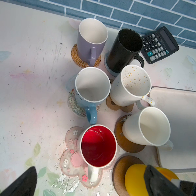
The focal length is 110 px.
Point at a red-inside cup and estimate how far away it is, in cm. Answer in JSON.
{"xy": [98, 145], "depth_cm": 31.3}
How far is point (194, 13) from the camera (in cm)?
44.4
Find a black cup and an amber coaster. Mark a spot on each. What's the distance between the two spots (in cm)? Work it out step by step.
Black cup: pixel (124, 49), depth ≈ 30.9 cm
Amber coaster: pixel (119, 171), depth ≈ 30.8 cm
Offset in the image plane ≈ 32.0 cm
Depth offset = 30.9 − 30.8 = 0.1 cm
Straight-line distance = √(offset in the image plane² + depth offset²) = √(32.0² + 0.1²) = 32.0 cm
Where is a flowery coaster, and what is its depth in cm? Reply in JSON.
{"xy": [71, 152], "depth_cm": 29.7}
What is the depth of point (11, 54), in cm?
33.9
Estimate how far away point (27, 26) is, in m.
0.378
